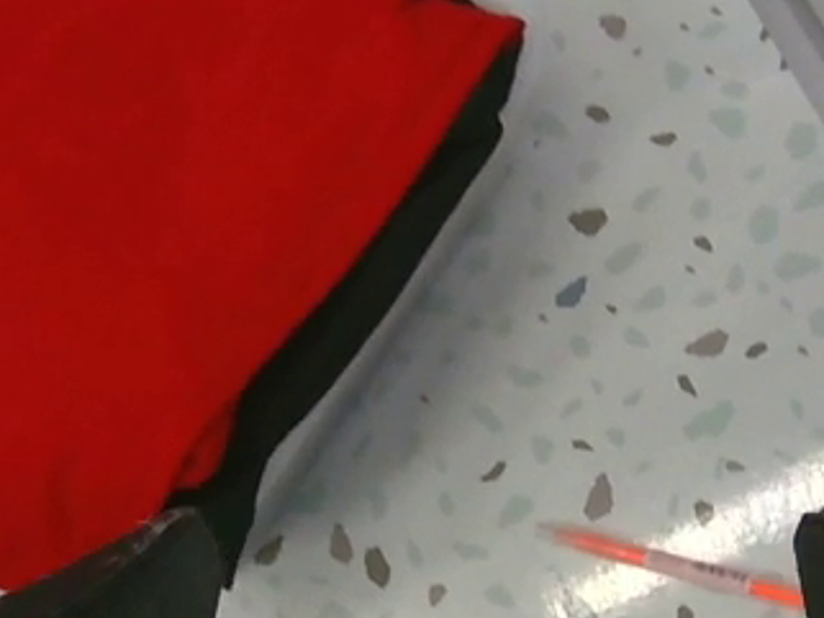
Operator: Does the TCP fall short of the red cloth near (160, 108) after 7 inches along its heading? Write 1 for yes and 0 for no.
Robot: 1
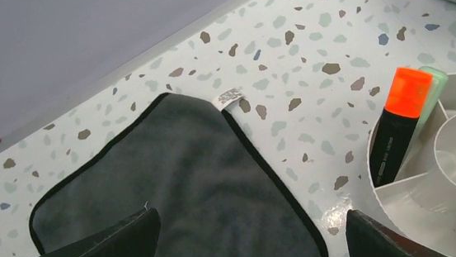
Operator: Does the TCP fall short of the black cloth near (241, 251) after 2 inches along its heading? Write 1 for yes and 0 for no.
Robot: 1
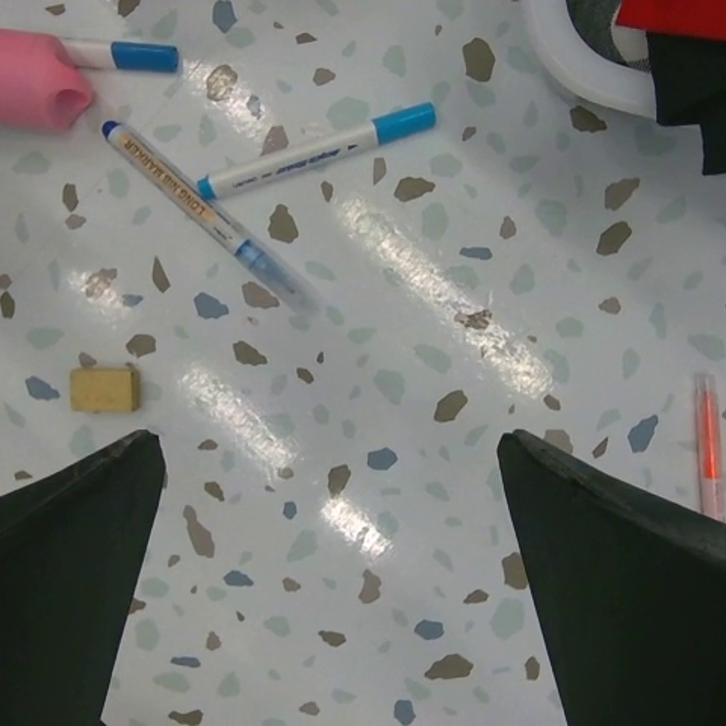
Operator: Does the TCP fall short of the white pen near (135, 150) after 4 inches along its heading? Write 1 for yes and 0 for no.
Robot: 1
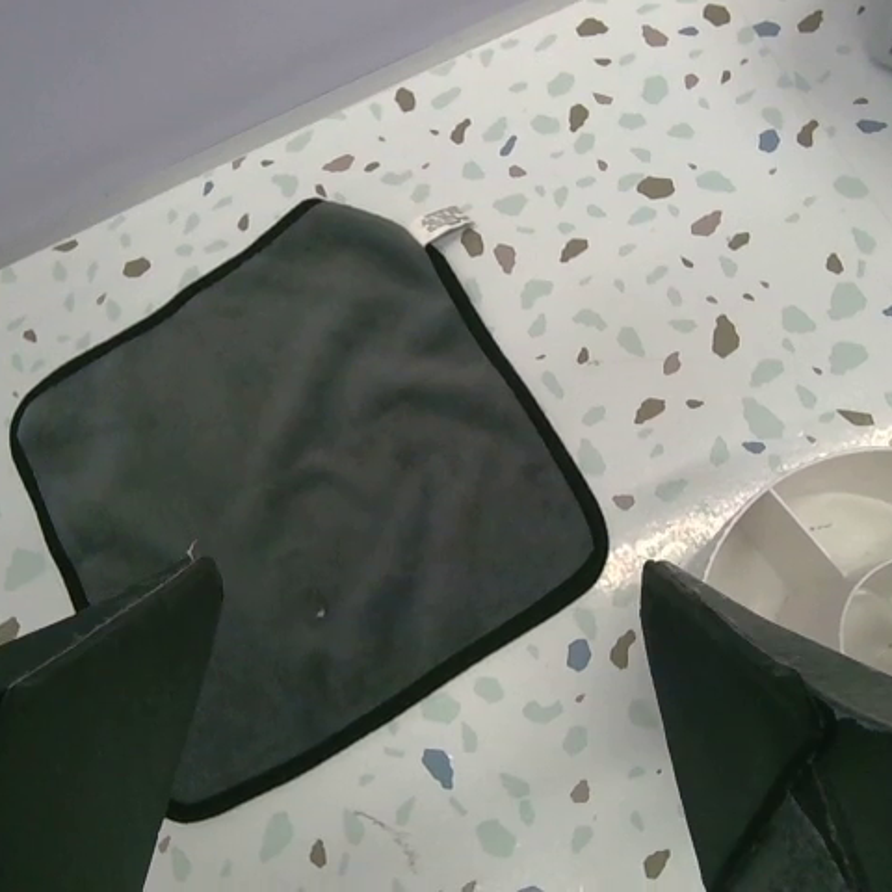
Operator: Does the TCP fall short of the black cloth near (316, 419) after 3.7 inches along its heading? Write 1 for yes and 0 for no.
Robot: 1
